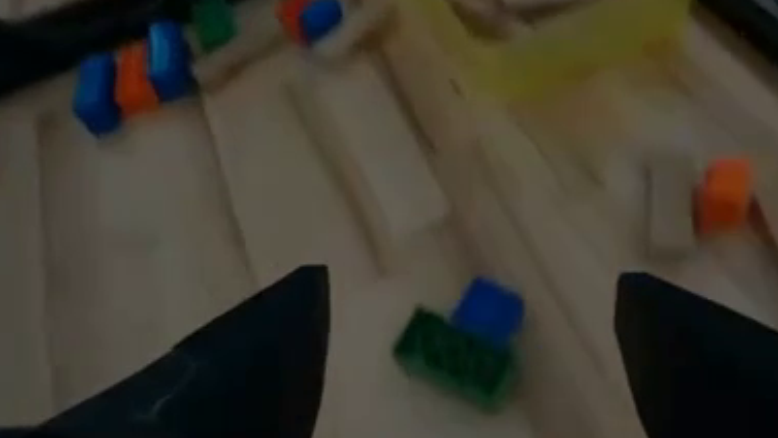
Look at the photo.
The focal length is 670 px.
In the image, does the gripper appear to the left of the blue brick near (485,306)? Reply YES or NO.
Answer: YES.
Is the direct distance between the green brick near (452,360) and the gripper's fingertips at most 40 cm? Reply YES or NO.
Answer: YES.
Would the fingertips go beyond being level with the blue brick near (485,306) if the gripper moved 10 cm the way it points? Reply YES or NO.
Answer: NO.
